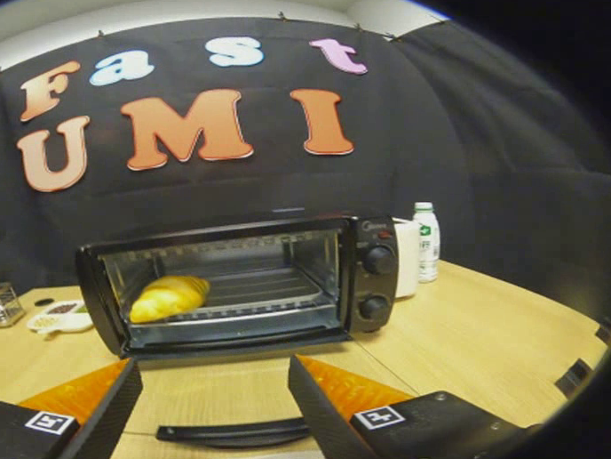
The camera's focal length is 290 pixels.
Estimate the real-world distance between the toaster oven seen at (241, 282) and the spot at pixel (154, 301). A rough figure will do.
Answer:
17 cm.
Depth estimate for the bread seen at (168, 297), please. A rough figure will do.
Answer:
28 cm.
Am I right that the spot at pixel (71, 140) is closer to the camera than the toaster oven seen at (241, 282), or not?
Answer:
No.
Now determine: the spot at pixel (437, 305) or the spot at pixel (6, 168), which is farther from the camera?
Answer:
The spot at pixel (6, 168).
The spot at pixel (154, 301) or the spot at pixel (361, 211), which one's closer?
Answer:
The spot at pixel (154, 301).
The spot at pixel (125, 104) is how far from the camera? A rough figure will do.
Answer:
71 cm.
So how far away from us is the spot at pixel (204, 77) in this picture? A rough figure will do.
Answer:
77 cm.
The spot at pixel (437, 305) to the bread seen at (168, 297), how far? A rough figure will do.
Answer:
44 cm.
